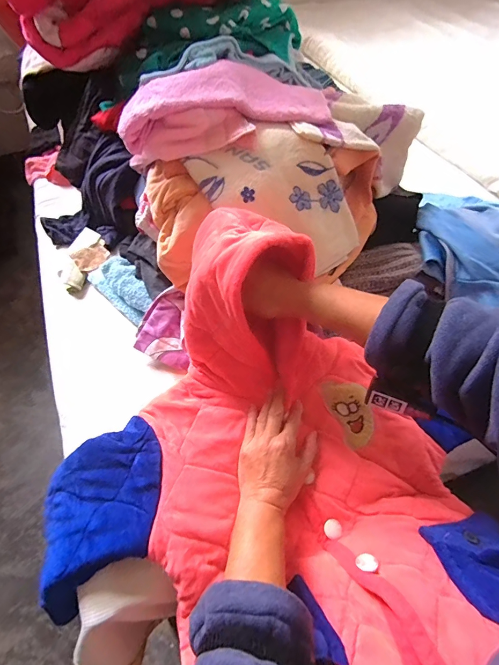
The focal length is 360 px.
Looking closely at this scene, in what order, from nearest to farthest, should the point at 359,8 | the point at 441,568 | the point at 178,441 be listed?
1. the point at 441,568
2. the point at 178,441
3. the point at 359,8

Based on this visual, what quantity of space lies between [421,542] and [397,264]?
1.246 ft

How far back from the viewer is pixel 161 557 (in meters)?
0.395

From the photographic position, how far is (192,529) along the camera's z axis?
417 mm

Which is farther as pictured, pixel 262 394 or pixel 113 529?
pixel 262 394

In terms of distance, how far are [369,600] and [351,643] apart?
0.135ft

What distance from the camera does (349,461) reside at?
1.539 feet

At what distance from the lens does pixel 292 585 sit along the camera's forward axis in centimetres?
38.6

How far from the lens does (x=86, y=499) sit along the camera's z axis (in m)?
0.439

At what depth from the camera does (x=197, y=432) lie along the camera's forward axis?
47.7 centimetres

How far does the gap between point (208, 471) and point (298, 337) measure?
0.210 m

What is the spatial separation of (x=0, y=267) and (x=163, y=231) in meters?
1.192

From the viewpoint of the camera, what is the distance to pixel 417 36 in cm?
130.0

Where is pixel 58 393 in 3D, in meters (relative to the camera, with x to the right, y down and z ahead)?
(-0.295, 0.095, 0.563)

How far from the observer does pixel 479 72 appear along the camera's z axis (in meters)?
1.337

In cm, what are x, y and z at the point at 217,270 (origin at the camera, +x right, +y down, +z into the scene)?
(-3.7, -7.0, 41.5)

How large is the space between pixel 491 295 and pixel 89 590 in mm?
658

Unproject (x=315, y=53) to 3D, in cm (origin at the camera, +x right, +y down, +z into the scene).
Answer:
(23.0, -97.5, 127.5)

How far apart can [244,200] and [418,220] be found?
0.323 meters

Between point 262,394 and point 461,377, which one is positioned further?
point 262,394

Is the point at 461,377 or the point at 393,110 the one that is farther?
the point at 393,110

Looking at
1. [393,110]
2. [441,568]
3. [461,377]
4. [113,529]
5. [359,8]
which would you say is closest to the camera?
[461,377]

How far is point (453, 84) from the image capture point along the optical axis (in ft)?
4.620
